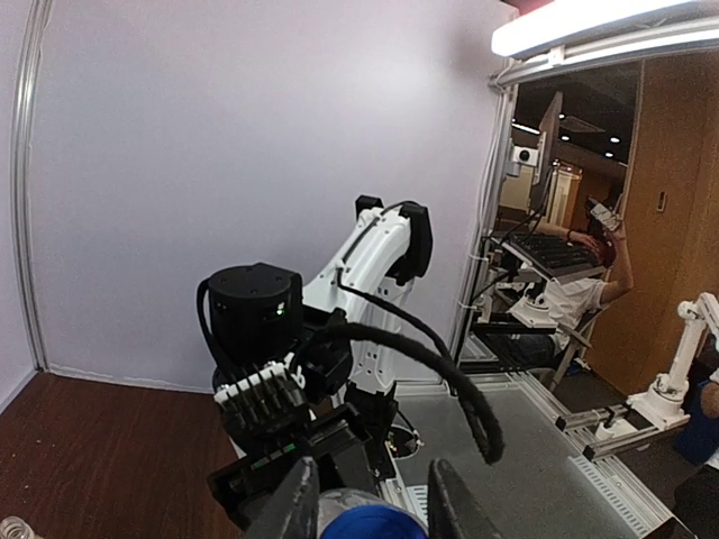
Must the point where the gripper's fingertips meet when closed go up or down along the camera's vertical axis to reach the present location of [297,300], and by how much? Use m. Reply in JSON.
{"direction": "up", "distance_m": 0.039}

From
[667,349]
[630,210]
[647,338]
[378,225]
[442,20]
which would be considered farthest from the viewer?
[630,210]

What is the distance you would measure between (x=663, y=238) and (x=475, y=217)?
7.056ft

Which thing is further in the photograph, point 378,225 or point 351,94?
point 351,94

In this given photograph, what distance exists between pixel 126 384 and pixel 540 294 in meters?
1.363

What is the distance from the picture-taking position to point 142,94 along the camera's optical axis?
0.577m

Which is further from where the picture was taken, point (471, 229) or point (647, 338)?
point (647, 338)

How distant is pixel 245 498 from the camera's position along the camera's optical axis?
178 mm

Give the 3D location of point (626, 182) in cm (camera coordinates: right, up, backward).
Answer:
(192.8, 74.0, -233.3)

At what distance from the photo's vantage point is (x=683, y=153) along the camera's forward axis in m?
1.814

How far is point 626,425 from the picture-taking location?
2.491 ft

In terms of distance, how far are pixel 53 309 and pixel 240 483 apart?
0.803 m

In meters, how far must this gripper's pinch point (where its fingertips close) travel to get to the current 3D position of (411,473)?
0.585

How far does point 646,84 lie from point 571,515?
2964mm

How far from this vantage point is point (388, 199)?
29.20 inches

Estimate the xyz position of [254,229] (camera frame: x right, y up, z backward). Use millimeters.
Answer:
(-223, 99, -706)

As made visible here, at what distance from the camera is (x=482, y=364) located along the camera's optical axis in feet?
3.414

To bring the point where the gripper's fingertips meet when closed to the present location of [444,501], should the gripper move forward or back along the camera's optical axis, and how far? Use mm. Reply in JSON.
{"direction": "back", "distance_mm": 22}

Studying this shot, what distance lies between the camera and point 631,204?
229.6 centimetres

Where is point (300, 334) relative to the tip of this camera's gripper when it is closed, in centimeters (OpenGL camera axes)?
(-5.3, 1.3, -18.4)

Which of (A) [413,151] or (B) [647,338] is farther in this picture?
(B) [647,338]

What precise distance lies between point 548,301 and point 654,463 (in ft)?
2.610

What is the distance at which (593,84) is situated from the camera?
3.374 meters

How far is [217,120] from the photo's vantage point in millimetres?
628

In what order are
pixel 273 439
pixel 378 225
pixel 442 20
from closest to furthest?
pixel 273 439, pixel 378 225, pixel 442 20

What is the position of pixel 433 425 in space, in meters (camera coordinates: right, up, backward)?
(0.133, -0.301, -0.746)

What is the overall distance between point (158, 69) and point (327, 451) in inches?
28.83
